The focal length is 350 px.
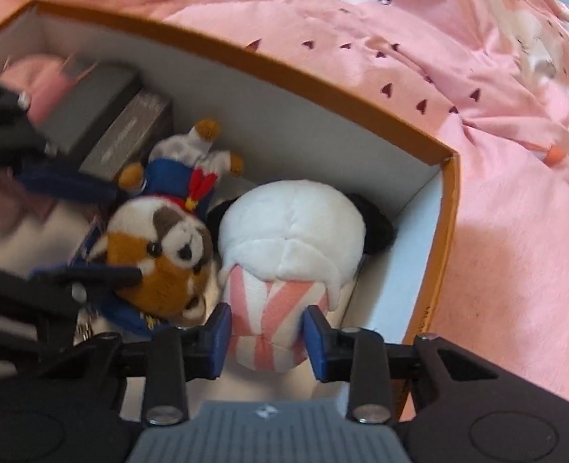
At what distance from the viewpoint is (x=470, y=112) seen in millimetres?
287

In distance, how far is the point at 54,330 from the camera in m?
0.098

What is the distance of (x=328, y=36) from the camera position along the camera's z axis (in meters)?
0.282

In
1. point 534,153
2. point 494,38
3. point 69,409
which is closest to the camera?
point 69,409

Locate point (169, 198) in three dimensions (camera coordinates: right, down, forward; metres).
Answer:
(-0.062, -0.018, 0.183)

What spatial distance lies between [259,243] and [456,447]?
13.5 cm

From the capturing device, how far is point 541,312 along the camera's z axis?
15.0 cm

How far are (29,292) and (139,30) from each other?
0.500ft

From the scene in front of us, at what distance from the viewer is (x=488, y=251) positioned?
178mm

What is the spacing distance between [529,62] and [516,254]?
35.4 cm

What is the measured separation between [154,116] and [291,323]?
0.148 meters

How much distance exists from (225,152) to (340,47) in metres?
0.159

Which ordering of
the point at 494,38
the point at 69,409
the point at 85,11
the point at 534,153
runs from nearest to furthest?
the point at 69,409
the point at 85,11
the point at 534,153
the point at 494,38

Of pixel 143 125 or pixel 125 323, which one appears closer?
pixel 125 323

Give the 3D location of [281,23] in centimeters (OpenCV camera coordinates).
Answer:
(-0.1, -18.1, 27.0)

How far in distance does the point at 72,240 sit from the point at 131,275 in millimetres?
103

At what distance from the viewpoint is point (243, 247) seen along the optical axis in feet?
0.561

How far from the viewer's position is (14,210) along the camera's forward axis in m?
0.196

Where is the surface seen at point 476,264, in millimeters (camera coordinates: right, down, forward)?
(109, 19, 178)

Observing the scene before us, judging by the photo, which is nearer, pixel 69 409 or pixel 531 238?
pixel 69 409

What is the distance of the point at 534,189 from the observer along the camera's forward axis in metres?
0.192

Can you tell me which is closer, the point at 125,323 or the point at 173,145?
the point at 125,323

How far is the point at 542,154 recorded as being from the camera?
25.5cm
